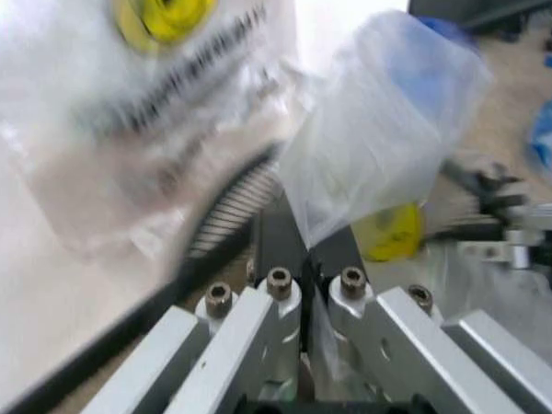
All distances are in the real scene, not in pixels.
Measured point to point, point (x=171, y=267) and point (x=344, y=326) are 42.3 centimetres apart.
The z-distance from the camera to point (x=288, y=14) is 41.8 centimetres.
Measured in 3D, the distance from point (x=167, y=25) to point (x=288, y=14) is 18.4 centimetres.
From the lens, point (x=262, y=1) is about 38.3 centimetres away.
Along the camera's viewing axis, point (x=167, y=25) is 30.3 centimetres out.
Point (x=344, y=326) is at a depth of 9.2 centimetres.
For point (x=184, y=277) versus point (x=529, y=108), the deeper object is point (x=529, y=108).
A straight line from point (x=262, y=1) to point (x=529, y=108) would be 72.4 centimetres long.
